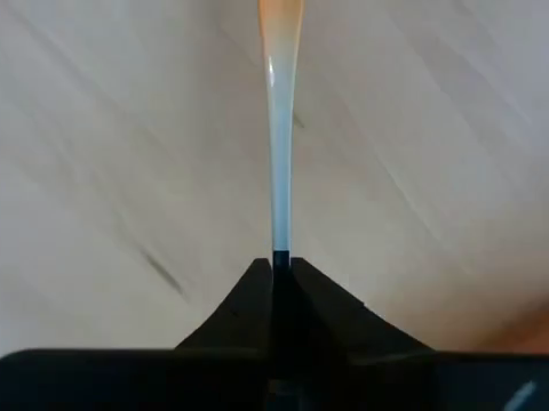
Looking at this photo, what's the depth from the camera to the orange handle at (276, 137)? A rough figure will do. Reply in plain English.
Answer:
The camera is separated from the orange handle at (276, 137) by 0.15m.
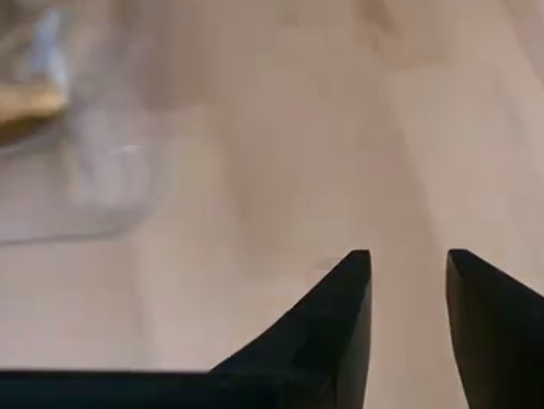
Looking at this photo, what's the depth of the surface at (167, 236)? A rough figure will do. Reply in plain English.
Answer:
The camera is separated from the surface at (167, 236) by 0.25m.
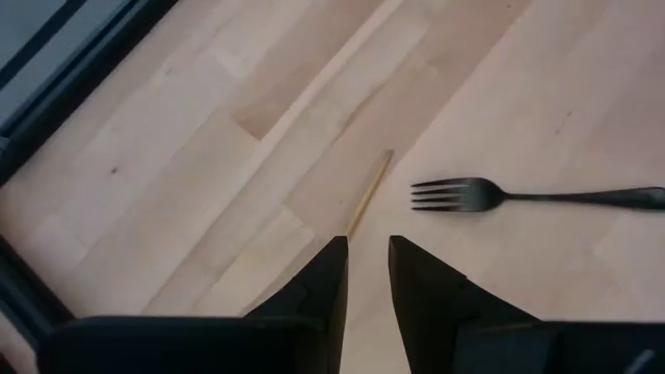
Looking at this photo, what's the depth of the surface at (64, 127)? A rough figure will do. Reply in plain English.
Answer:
The camera is separated from the surface at (64, 127) by 0.29m.
